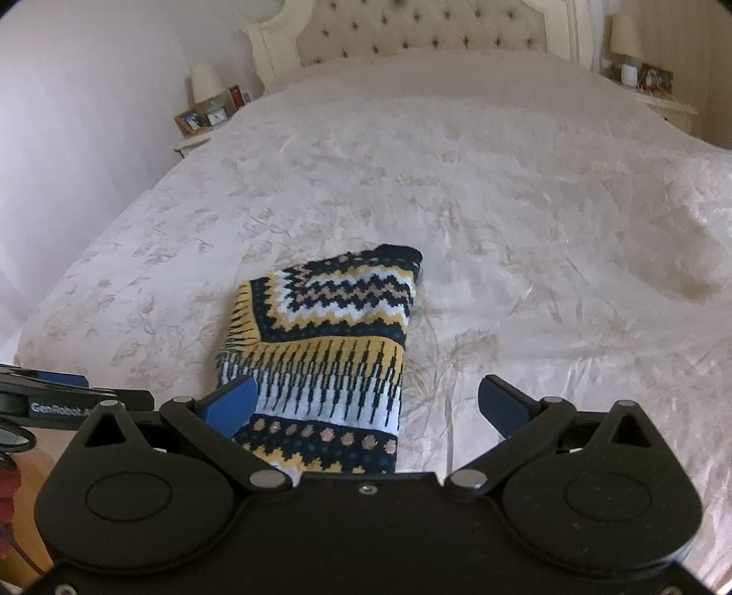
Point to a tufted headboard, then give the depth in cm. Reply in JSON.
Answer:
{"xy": [421, 27], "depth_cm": 120.0}

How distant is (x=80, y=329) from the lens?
432 millimetres

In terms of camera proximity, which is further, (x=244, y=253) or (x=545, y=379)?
(x=244, y=253)

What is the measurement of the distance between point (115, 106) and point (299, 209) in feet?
5.206

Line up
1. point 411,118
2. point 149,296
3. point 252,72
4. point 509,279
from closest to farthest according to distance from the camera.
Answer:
point 509,279 → point 149,296 → point 411,118 → point 252,72

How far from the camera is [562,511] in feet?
0.140

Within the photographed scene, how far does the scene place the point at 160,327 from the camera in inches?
16.61

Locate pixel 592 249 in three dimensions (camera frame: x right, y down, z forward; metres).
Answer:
(0.274, -0.067, 0.352)

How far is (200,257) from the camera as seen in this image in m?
0.522

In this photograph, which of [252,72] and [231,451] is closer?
[231,451]

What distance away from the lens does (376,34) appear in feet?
4.173

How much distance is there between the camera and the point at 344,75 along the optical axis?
1214 millimetres

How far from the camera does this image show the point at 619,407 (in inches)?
2.84

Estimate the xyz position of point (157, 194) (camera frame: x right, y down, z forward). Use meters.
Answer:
(-0.609, -0.310, 0.796)

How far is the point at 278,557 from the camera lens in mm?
38

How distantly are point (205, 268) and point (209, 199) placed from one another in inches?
10.61

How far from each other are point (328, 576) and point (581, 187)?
55.1 cm

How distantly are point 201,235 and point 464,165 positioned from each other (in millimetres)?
496
